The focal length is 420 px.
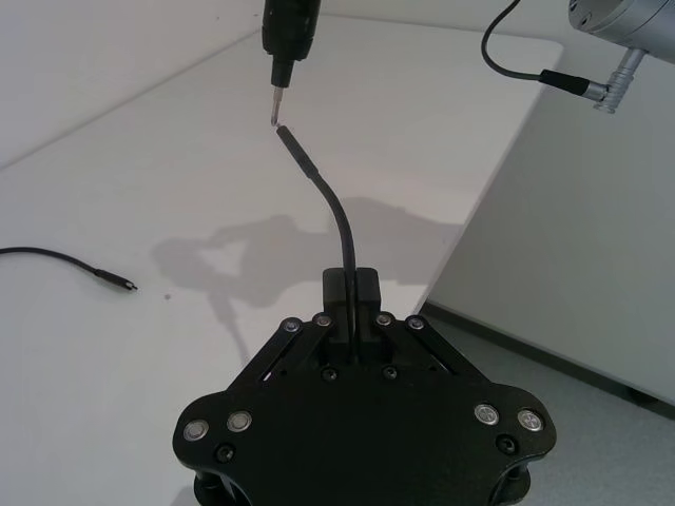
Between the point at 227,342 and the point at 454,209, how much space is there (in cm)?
22.8

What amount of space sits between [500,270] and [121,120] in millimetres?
772

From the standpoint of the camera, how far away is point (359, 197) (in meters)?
0.406

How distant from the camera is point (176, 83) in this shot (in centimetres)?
67.9

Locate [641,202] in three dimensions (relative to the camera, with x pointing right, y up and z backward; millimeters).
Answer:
(502, 85, -675)

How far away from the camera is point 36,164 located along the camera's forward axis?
1.724 ft

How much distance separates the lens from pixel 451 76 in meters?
0.585

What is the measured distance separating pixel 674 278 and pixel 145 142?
87.8 centimetres

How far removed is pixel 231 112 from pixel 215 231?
255mm

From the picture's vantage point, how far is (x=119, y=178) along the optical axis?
0.480 meters

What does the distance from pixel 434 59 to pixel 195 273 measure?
0.500 meters

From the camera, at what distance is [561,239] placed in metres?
0.789

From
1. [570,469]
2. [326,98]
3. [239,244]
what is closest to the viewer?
[239,244]

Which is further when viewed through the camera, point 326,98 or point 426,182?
point 326,98

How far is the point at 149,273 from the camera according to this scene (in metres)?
0.364

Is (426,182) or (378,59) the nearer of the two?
(426,182)

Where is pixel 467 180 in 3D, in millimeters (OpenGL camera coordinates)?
(129, 73, -409)

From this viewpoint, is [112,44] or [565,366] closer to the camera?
[112,44]

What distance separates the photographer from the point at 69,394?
28.6 cm

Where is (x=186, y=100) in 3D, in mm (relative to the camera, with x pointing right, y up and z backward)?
(-226, 232, -621)

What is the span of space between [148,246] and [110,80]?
37.5cm

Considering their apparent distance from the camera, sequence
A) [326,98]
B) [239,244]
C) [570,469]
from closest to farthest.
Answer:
[239,244], [326,98], [570,469]

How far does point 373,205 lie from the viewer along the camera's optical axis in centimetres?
39.5
